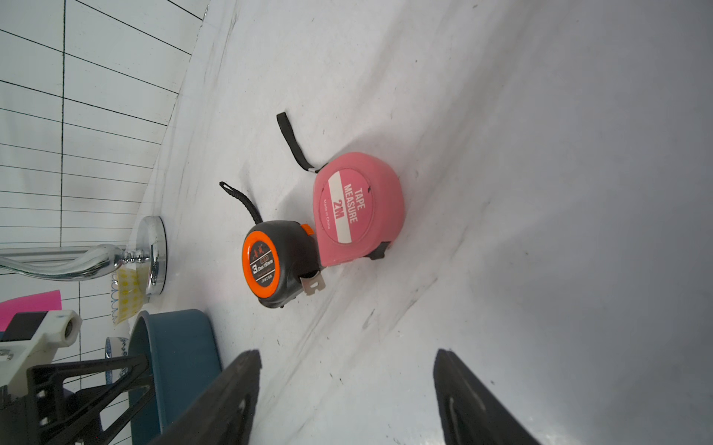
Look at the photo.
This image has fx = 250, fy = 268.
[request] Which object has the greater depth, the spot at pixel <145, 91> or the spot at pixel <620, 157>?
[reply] The spot at pixel <145, 91>.
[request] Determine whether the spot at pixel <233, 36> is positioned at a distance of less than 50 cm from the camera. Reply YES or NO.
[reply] YES.
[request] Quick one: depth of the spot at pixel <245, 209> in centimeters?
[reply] About 26.6 cm.
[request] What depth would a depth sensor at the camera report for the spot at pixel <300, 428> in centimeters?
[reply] About 20.0 cm.
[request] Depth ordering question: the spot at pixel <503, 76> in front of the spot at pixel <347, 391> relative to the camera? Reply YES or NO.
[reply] YES.
